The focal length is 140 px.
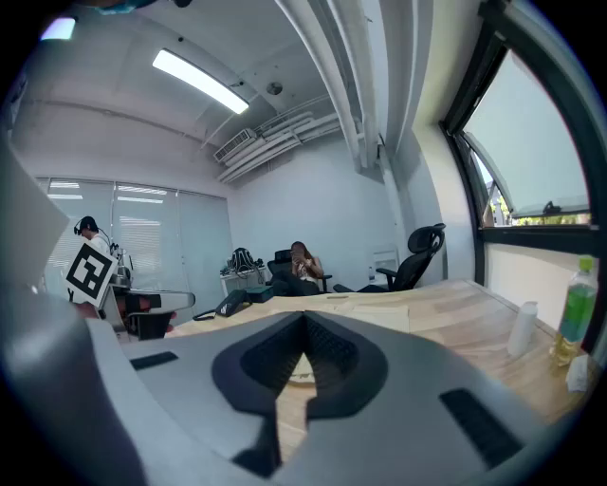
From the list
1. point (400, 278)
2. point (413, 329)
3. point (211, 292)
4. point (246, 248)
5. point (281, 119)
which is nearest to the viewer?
point (413, 329)

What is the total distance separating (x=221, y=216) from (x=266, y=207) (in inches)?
40.08

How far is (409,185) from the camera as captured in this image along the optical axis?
4.308 feet

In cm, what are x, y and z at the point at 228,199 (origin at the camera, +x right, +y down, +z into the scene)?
(-168.3, -92.4, 294.7)

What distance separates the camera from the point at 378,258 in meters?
1.830

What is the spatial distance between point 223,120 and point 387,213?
3.107 meters

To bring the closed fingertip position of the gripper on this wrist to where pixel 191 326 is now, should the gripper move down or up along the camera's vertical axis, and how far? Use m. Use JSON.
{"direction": "down", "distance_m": 0.364}

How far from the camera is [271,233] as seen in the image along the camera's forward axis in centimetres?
258.8

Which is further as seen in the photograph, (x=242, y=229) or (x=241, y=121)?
(x=242, y=229)

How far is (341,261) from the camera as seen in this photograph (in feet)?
6.768

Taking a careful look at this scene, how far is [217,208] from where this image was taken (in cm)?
269.5

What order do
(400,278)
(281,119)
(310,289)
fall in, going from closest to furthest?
(400,278) → (310,289) → (281,119)

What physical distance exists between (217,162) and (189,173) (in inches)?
30.62

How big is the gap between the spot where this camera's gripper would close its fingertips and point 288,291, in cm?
131.8

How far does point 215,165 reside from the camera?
267.4 centimetres

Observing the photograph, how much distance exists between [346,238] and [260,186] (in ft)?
6.491

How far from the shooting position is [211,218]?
252.7 centimetres

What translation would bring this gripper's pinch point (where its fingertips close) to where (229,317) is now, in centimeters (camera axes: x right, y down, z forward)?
(-36.4, 33.9, 52.6)

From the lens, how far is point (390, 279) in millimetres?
1217

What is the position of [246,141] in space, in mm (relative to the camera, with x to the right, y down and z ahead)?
(-923, -1613, 1971)

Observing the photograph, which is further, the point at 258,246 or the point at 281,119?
the point at 258,246

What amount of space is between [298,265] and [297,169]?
1735 millimetres

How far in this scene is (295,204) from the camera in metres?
2.401

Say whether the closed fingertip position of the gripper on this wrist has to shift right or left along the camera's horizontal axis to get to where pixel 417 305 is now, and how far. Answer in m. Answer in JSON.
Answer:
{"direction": "right", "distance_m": 0.445}

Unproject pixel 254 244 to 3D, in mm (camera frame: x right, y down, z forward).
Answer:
(-957, 73, 2758)

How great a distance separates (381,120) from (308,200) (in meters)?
1.518

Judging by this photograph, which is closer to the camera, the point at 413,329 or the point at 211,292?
the point at 413,329
